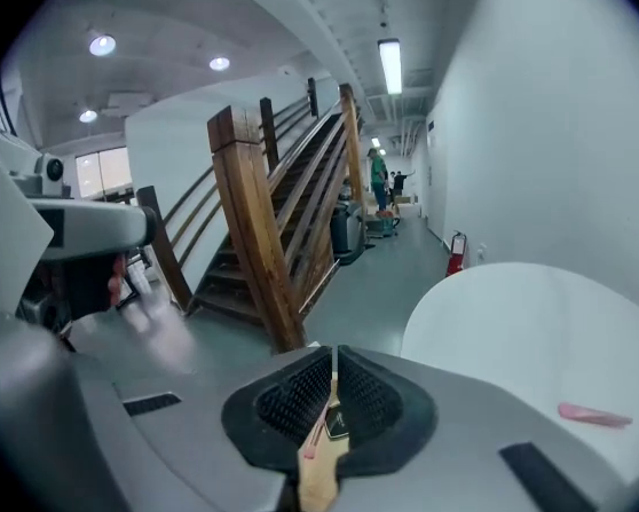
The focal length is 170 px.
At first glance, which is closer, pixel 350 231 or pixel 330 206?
pixel 330 206

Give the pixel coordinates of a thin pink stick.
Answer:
(316,430)

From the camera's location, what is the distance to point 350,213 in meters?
2.023

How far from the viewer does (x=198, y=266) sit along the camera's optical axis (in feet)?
5.932

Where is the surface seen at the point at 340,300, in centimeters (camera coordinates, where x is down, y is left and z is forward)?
(41.0, -19.1, 154.6)

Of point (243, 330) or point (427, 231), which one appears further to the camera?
point (427, 231)

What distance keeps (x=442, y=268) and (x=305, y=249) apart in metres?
1.548

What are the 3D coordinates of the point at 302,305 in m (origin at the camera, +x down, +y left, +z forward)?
(0.403, 0.140, 1.392)

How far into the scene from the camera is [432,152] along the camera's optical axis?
239.6 cm

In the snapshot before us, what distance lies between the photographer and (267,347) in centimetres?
114.6

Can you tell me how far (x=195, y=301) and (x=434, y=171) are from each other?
3.868 meters

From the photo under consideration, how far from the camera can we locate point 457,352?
0.144 meters

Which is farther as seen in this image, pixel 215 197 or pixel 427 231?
pixel 427 231

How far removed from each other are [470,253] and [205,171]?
3.010m

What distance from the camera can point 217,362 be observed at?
105.4cm

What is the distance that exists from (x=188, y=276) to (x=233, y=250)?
585 millimetres

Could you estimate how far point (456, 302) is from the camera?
21.1 centimetres

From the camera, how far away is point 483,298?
20.1 centimetres
